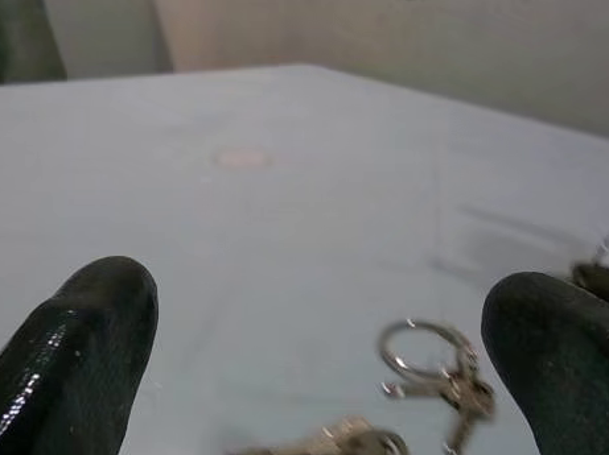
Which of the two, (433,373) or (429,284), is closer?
(433,373)

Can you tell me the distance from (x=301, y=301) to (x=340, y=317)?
0.076ft

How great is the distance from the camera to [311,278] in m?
0.31

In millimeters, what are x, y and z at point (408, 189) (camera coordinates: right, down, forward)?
(83, -31, 439)

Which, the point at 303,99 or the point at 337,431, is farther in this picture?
the point at 303,99

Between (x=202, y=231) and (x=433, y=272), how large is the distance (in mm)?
148

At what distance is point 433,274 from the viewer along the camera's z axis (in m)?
0.32

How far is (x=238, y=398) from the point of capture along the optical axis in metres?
0.22

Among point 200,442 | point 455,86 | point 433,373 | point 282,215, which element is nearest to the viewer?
point 200,442

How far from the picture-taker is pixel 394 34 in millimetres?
986

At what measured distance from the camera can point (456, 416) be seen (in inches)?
8.72

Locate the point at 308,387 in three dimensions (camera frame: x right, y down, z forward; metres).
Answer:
(0.001, 0.069, 0.230)

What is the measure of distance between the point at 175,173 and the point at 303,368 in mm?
253

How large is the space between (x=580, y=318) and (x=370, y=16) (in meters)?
1.02

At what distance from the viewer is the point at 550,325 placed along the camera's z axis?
0.278ft

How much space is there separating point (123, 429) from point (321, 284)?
0.22 metres

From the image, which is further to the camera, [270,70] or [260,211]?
[270,70]

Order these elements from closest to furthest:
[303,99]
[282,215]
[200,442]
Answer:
[200,442]
[282,215]
[303,99]

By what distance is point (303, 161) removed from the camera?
48.6 cm

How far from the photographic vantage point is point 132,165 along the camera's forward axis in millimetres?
456

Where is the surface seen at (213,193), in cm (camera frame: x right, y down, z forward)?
(-7.0, -2.6, 41.0)

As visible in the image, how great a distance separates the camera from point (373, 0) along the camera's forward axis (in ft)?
3.28

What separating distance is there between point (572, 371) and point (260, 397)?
162 millimetres
